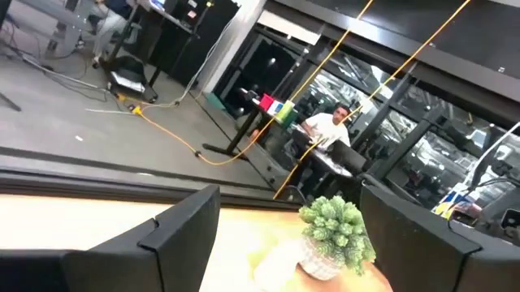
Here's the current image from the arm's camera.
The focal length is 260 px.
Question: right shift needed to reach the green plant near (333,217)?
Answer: yes

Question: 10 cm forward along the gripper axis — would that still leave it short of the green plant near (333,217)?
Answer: yes

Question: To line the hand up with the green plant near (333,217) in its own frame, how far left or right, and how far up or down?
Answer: right: 11.0 cm / down: 21.0 cm

